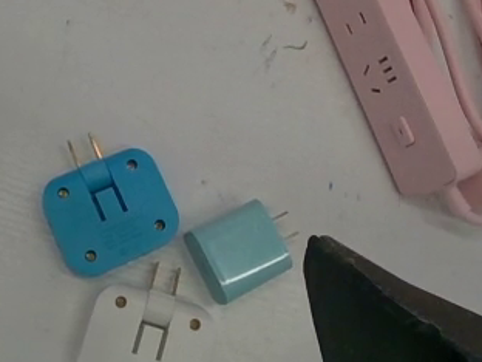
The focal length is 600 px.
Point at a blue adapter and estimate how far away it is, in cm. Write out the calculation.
Position in the image: (110, 212)
Edges: (54, 236), (165, 186)
Apparent size = √((165 - 54)² + (236 - 186)²) = 122 px
Physical size ≈ 6.4 cm
Distance from the camera = focal length · physical size / apparent size = 600 · 6.4 / 122 = 31.5 cm
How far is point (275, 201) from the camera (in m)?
0.349
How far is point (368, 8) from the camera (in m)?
0.350
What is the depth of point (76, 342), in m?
0.309
